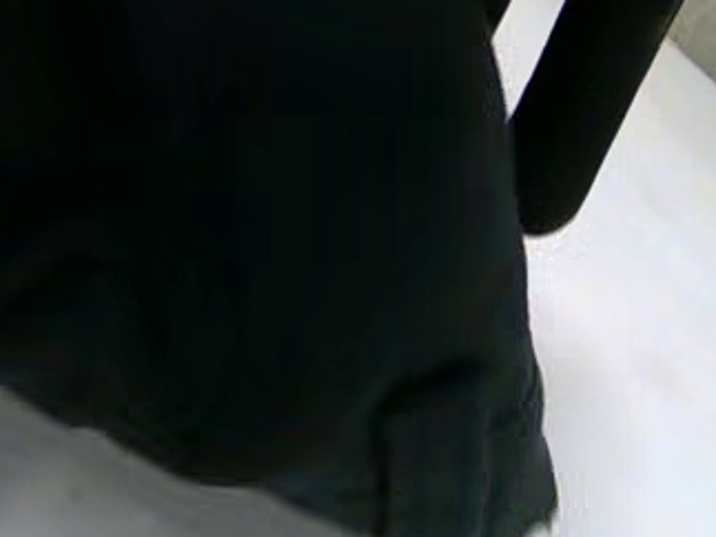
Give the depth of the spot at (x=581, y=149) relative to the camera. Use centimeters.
13.2 centimeters
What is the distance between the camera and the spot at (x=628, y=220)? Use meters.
0.311 meters
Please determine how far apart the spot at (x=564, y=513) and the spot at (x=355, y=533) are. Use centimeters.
5.4 centimeters
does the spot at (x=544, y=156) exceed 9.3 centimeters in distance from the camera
yes
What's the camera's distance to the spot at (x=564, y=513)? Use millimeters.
180 millimeters
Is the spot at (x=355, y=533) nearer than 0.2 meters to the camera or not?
yes
